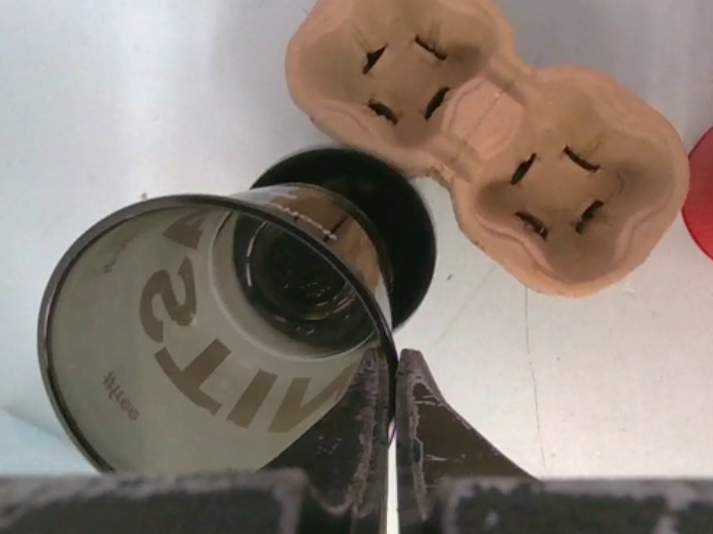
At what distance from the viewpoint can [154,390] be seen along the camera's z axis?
0.598 ft

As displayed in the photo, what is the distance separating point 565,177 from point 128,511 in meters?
0.346

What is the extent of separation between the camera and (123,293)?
0.176 metres

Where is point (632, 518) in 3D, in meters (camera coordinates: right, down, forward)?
(0.014, 0.013, 0.031)

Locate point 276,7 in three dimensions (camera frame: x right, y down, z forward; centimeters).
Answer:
(-5.1, -16.8, 41.4)

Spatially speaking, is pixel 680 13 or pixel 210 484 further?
pixel 680 13

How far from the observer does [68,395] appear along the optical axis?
0.516 feet

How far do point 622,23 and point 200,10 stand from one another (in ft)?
0.891

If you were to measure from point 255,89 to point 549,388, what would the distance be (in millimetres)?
270

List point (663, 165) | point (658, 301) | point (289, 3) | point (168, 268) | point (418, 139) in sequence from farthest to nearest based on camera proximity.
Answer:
point (289, 3), point (658, 301), point (418, 139), point (663, 165), point (168, 268)

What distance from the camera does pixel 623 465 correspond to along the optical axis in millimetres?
375

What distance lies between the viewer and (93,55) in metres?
0.429

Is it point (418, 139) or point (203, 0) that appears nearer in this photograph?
point (418, 139)

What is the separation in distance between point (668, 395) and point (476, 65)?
233 mm

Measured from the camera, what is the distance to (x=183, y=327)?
0.200 m

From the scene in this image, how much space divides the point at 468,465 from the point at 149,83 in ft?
1.322

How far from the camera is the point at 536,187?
0.349m

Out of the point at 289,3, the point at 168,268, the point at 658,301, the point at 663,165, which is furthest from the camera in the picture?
the point at 289,3

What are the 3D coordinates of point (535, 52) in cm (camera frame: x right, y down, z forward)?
(11.4, -13.6, 39.1)

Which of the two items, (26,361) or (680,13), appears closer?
(680,13)

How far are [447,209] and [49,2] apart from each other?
0.981 feet

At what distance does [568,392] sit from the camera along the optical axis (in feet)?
1.250

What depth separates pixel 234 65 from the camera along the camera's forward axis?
41.6cm
